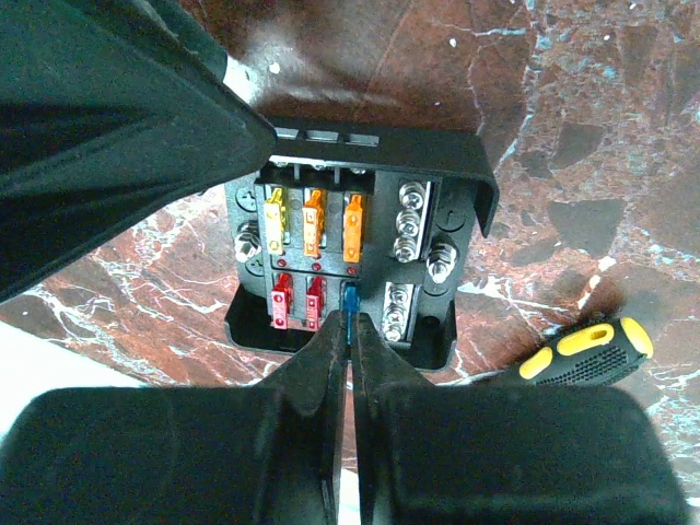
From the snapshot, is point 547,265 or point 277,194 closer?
point 277,194

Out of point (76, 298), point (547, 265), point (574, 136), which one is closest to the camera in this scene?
point (574, 136)

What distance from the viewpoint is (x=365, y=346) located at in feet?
0.348

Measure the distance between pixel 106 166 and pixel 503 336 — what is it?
6.69 inches

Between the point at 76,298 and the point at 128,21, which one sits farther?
the point at 76,298

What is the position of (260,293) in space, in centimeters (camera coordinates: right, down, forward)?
(-3.8, 1.1, 17.9)

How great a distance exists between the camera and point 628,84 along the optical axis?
0.125 m

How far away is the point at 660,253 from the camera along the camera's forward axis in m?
0.159

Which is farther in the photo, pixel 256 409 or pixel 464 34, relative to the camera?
pixel 464 34

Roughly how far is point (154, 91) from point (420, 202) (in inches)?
3.02

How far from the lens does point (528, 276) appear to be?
173 millimetres

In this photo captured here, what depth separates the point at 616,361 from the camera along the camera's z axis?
164 millimetres

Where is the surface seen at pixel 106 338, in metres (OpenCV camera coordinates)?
(-0.134, 0.040, 0.232)

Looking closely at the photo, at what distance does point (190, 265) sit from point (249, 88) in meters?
0.087

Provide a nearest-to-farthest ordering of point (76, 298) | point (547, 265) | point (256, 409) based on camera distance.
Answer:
point (256, 409) < point (547, 265) < point (76, 298)

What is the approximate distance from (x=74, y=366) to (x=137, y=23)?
25.0 cm

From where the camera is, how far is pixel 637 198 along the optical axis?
0.482 ft

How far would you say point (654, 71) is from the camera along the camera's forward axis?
4.83 inches

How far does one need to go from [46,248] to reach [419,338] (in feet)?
0.430

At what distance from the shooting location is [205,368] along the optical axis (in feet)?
0.781

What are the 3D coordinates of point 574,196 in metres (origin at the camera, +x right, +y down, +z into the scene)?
(0.078, -0.024, 0.149)

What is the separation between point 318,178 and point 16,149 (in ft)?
0.262

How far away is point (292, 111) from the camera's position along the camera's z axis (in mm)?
143
